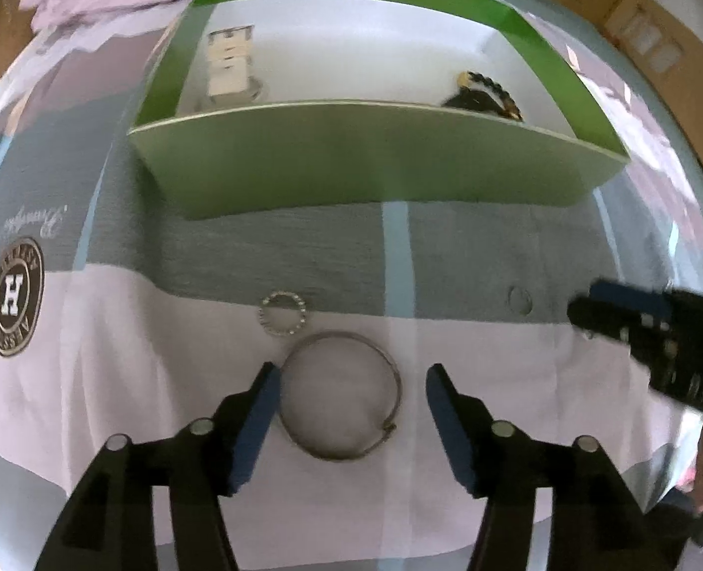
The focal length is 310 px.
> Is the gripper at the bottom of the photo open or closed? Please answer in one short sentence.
The gripper is open.
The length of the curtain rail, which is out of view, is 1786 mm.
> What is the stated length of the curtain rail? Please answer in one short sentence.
The stated length of the curtain rail is 1786 mm.
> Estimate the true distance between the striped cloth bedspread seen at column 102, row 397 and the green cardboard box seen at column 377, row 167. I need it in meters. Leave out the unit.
0.161
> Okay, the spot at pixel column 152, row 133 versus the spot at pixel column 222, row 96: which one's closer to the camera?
spot at pixel column 152, row 133
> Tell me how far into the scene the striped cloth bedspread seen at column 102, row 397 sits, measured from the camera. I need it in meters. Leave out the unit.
0.094
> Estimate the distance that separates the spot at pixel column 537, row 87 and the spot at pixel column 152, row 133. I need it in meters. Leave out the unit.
0.286
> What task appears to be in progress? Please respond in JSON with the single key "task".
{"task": "picking up small jewellery-like items, apparently to place them in a box"}
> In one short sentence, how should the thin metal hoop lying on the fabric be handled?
It should be gripped gently by its rim so that the thin metal does not bend.
